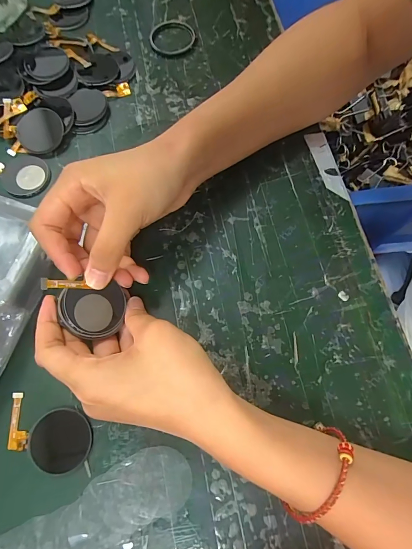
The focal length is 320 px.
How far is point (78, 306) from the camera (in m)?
0.211
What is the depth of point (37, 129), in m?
0.287
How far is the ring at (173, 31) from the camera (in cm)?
33.0
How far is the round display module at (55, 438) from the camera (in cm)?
21.8
